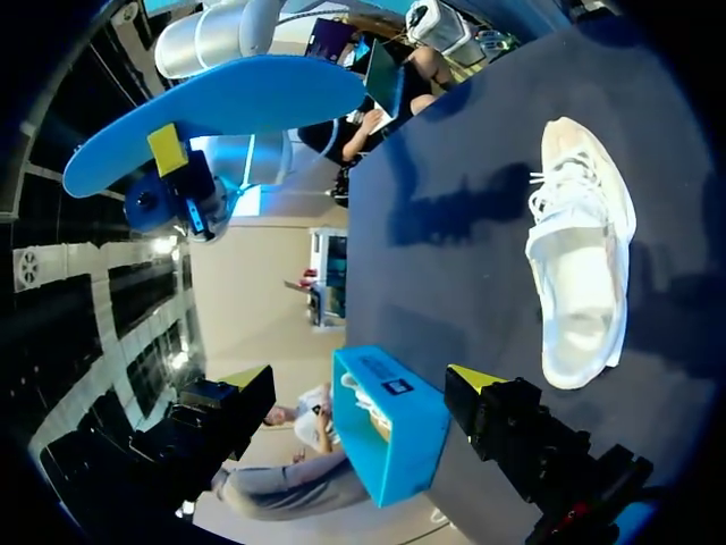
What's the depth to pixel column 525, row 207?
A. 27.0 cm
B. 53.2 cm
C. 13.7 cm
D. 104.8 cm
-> A
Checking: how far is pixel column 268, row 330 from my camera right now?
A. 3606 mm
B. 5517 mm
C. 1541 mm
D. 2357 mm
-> D
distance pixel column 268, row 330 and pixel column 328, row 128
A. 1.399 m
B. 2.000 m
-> B
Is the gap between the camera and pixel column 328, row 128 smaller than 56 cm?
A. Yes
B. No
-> B
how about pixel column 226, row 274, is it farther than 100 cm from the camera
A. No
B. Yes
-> B
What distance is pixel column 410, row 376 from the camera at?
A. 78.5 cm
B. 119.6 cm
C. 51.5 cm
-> C
